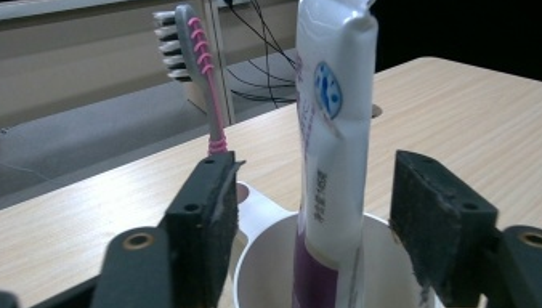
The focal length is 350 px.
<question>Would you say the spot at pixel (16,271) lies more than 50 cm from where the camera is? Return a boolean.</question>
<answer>False</answer>
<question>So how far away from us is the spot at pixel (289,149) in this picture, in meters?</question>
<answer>About 0.389 m.</answer>
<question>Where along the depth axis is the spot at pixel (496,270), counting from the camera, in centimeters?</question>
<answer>Looks like 6.4 cm.</answer>
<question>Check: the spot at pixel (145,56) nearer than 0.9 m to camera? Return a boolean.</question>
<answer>False</answer>
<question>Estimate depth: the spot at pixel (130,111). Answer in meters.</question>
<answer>It's roughly 2.114 m from the lens.</answer>
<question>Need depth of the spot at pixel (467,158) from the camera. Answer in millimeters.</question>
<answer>Somewhere near 341 mm.</answer>
